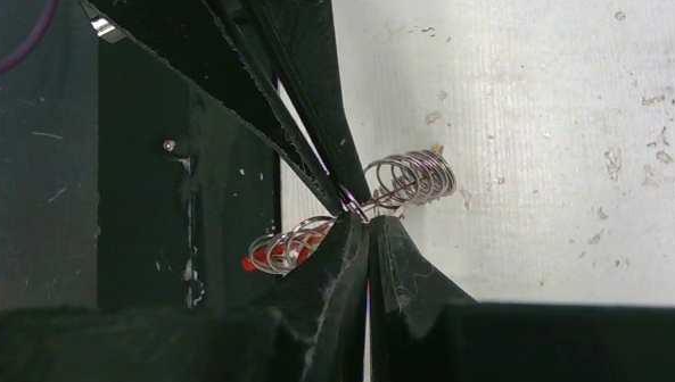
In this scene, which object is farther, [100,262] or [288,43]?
[100,262]

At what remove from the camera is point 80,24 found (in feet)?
1.26

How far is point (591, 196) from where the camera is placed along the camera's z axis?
1.029 feet

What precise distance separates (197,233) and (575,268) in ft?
0.85

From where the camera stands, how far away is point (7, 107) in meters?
0.39

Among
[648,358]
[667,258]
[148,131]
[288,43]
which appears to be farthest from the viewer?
[148,131]

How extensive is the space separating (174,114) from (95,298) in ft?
0.47

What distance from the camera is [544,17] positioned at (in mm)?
323

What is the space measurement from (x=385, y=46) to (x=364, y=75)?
25mm

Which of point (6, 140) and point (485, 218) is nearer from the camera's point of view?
point (485, 218)

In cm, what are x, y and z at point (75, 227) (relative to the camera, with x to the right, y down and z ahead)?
(-19.1, 2.6, 37.9)

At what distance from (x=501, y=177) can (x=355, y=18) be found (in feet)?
0.50

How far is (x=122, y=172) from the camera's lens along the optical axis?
37.3 centimetres

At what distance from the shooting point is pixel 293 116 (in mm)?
139

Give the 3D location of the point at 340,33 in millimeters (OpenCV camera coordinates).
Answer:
(3, -113, 348)

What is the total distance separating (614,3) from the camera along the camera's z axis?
314 mm

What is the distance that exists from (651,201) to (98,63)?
405mm

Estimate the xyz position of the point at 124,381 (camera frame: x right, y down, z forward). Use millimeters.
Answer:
(-13, 12, 33)

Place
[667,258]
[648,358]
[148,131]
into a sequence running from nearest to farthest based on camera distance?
1. [648,358]
2. [667,258]
3. [148,131]

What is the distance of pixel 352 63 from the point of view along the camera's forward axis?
346mm

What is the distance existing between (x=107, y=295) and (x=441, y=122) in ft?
0.88

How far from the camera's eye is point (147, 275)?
0.37 meters

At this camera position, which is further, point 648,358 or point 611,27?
point 611,27
